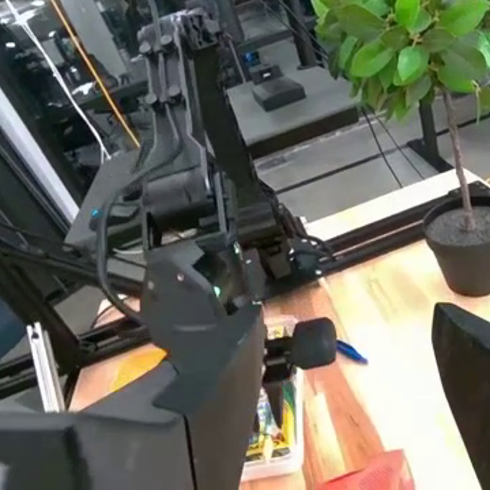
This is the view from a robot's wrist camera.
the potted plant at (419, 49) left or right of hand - Right
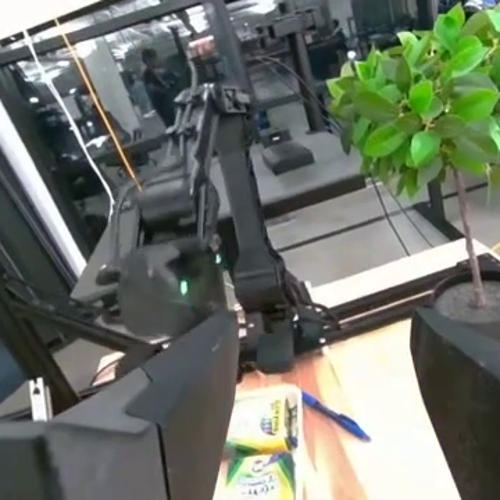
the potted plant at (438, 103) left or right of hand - Right
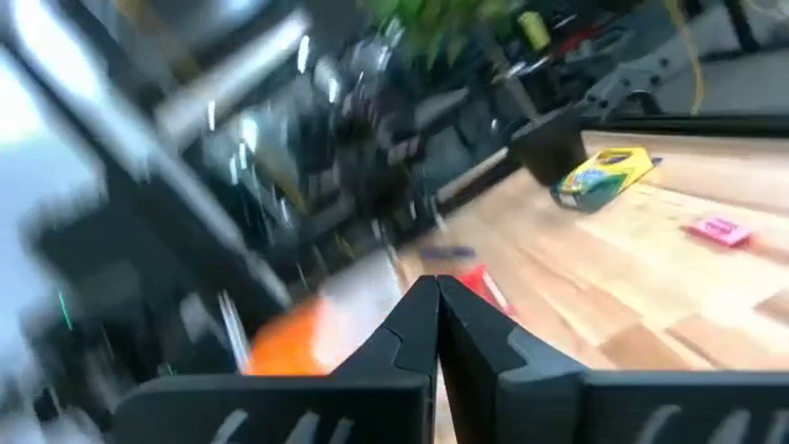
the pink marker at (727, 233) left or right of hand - Right
